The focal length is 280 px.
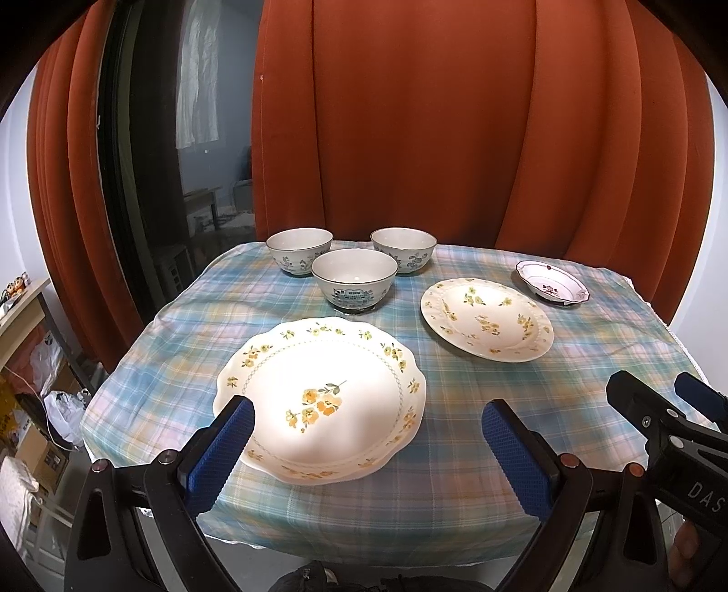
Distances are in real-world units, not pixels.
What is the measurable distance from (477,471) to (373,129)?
61.4 cm

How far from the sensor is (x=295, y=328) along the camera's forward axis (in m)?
0.345

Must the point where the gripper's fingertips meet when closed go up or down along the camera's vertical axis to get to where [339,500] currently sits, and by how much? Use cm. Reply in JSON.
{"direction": "down", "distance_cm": 11.7}

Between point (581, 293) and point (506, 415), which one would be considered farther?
point (581, 293)

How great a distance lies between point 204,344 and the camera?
345 millimetres

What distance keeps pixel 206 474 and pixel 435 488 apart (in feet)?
0.682

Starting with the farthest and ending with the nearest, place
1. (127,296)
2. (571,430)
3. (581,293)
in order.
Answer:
(127,296)
(581,293)
(571,430)

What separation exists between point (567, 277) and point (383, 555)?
2.072 ft

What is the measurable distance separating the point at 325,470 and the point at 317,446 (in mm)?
32

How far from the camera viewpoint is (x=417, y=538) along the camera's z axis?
0.178 metres

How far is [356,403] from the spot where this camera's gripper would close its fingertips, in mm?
161

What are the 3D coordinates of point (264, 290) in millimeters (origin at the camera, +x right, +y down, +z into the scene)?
(-180, -49, 466)

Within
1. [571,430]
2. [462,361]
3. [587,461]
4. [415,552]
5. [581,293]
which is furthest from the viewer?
[581,293]

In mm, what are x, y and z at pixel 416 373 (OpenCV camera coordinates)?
(51, 57, 286)

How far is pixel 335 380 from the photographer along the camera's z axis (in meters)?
0.308

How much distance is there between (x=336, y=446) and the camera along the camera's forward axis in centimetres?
24.1

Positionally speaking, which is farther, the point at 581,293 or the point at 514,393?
the point at 581,293

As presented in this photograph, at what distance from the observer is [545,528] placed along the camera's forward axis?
40 millimetres

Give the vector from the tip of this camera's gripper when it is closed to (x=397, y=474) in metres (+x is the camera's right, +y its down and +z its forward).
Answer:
(0.026, 0.102, 0.090)

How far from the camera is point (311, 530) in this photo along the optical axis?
0.598ft

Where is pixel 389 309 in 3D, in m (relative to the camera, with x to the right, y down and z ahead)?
(0.033, -0.014, 0.429)

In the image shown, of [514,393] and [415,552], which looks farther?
[514,393]

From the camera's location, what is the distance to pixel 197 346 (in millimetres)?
341

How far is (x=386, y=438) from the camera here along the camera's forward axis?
0.797 ft

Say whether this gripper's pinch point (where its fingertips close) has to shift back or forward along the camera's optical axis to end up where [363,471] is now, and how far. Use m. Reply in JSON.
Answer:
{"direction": "forward", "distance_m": 0.067}

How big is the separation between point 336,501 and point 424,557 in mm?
110

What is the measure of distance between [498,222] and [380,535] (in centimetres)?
66.8
